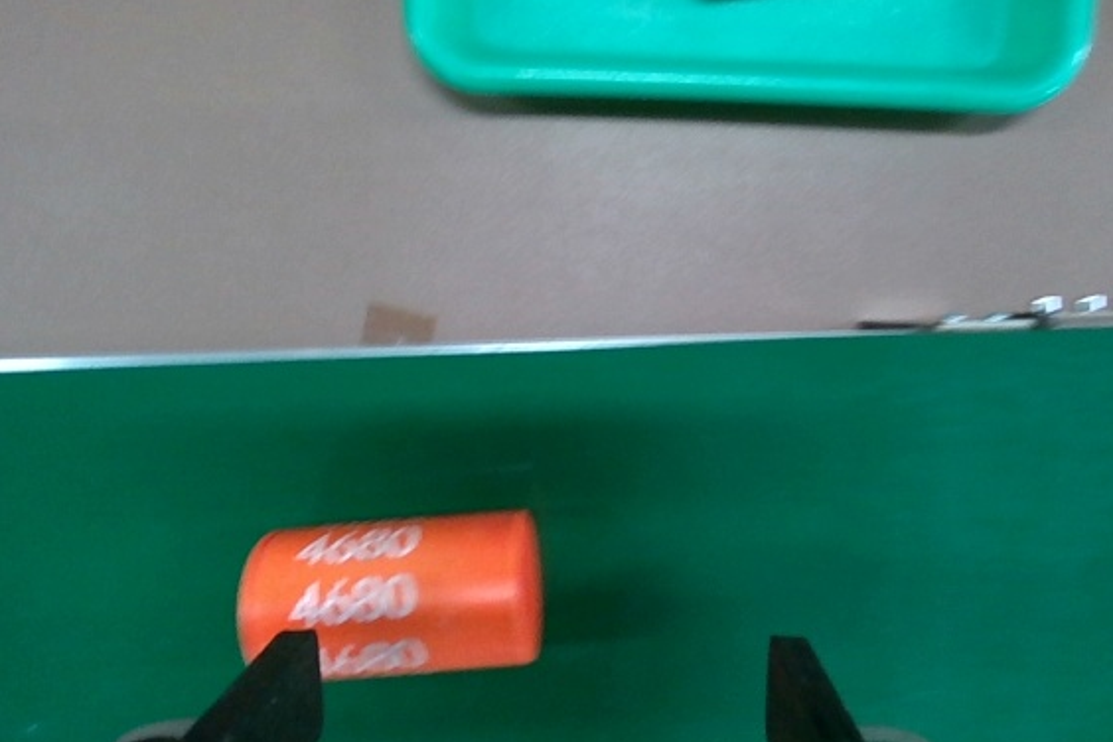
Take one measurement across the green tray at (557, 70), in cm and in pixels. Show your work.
Real size: about 25.5 cm
Edge pixels: (403, 8), (1098, 8)
Size in pixels = 1098 - 403 = 695 px
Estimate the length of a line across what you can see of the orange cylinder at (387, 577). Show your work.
Real size: about 4.1 cm
Edge pixels: (384, 522), (395, 676)
Size in pixels = sqrt((395 - 384)^2 + (676 - 522)^2) = 154 px
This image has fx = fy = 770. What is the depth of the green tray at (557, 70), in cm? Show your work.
Distance from the camera = focal length * real size / size in pixels = 770 * 25.5 / 695 = 28.3 cm
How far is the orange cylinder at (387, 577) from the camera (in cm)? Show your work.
Distance from the camera = focal length * real size / size in pixels = 770 * 4.1 / 154 = 20.5 cm
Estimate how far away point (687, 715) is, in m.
0.26
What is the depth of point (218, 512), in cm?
25.1
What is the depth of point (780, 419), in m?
0.25
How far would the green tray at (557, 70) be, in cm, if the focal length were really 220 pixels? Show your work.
Distance from the camera = focal length * real size / size in pixels = 220 * 25.5 / 695 = 8.1 cm
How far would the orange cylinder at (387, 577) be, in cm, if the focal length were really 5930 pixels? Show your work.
Distance from the camera = focal length * real size / size in pixels = 5930 * 4.1 / 154 = 157.9 cm
